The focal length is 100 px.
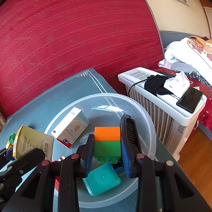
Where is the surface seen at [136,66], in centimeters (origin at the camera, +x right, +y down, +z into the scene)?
(25.4, -32.9, 76.4)

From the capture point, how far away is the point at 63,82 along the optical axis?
1.775ft

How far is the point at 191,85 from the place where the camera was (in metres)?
0.456

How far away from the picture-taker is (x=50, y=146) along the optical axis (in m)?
0.106

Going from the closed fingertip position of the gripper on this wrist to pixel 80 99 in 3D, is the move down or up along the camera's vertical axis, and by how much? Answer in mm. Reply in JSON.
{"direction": "up", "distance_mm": 58}

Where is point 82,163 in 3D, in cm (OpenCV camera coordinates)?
(-1.9, 4.6, 6.9)

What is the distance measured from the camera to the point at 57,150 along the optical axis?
0.187m

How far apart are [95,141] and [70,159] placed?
43 mm

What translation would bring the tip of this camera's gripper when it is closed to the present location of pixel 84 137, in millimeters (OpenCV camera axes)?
(-46, 21, 68)

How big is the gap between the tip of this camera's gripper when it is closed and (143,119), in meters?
0.068

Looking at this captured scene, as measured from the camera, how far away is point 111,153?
0.103 m

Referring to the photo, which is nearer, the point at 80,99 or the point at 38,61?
the point at 80,99

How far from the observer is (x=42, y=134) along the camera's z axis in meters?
0.104

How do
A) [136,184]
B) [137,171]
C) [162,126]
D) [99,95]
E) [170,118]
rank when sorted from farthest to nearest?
[162,126] → [170,118] → [99,95] → [136,184] → [137,171]

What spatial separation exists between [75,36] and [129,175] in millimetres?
732

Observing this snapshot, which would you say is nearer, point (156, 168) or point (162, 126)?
point (156, 168)

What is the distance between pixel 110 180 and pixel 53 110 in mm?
310

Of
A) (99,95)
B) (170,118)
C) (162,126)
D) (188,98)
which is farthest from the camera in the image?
(162,126)

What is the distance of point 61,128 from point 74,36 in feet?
2.082

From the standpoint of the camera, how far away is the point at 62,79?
626 millimetres

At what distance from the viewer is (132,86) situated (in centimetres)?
49.3

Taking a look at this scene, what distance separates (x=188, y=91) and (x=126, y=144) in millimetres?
410

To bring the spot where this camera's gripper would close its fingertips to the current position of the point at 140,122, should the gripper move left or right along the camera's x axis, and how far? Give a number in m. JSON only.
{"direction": "right", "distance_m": 0.056}

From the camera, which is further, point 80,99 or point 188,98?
point 188,98

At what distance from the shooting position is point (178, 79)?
305 mm

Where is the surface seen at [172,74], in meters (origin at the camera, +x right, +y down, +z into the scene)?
(0.496, -0.247, 0.611)

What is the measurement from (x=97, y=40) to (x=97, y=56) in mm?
123
